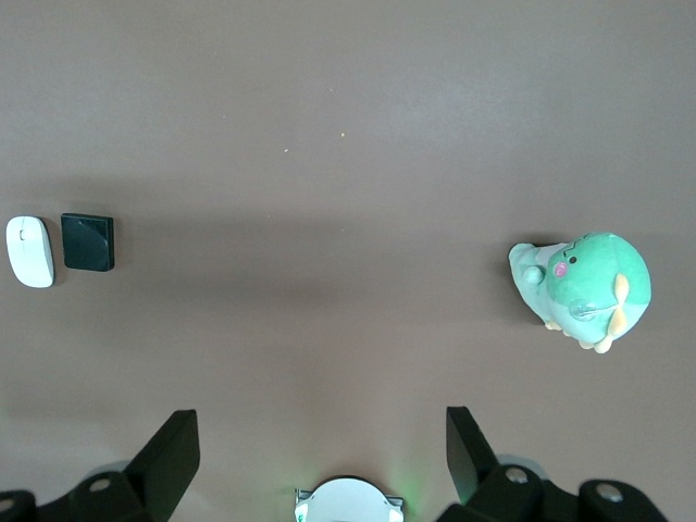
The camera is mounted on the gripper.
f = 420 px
[INFO] gap fingertips the plush: 38.3 centimeters
